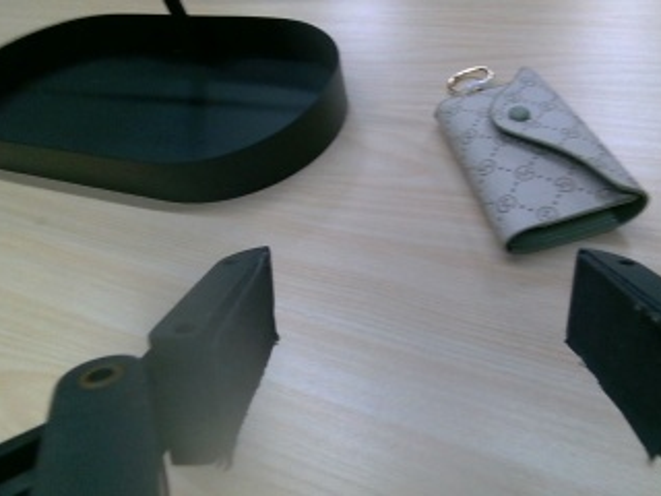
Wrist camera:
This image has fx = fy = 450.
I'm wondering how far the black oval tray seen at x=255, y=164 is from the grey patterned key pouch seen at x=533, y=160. 14.0 centimeters
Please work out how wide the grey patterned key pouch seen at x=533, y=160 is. 6.3 centimeters
